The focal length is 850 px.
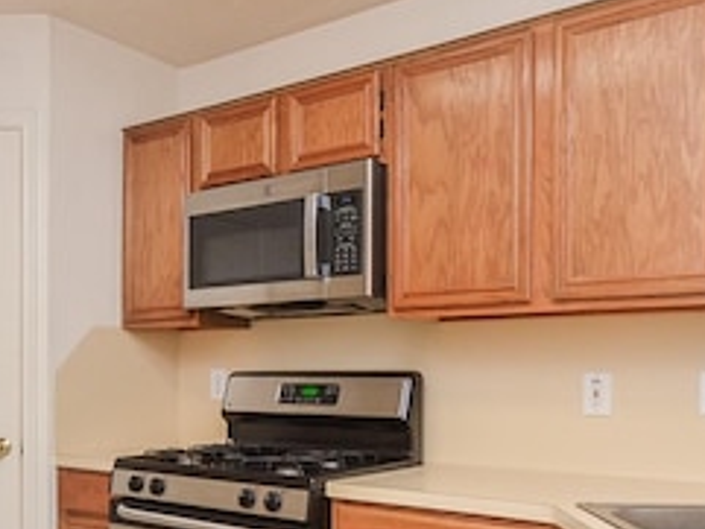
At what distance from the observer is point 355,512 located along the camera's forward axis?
2.12 metres

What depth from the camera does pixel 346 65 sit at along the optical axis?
306 cm

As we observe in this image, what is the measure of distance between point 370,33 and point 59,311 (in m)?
1.43

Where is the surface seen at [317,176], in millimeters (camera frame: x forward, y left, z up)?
(2605, 120, 255)

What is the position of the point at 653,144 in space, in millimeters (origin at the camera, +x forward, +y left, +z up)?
(2142, -695, 270)

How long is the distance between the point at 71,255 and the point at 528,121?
1.60 meters

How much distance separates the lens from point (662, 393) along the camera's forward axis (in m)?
2.36

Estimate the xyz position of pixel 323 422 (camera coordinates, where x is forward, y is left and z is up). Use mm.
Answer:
(2843, 110, -542)

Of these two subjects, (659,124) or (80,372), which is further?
(80,372)

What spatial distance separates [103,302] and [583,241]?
68.0 inches

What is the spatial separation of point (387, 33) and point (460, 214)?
869mm

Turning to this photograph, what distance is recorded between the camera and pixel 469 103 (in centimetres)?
241

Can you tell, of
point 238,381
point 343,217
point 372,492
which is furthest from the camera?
point 238,381

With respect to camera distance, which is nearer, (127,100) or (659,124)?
(659,124)

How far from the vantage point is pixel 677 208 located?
82.7 inches

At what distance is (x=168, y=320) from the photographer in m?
3.00

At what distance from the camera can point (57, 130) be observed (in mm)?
2918

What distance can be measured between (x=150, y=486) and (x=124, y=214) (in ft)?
3.77

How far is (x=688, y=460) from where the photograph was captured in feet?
7.53

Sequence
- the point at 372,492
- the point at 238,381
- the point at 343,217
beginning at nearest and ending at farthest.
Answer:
the point at 372,492
the point at 343,217
the point at 238,381

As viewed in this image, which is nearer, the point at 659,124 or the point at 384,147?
the point at 659,124

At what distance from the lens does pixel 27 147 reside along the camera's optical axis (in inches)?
113

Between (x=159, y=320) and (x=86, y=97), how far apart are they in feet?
2.77
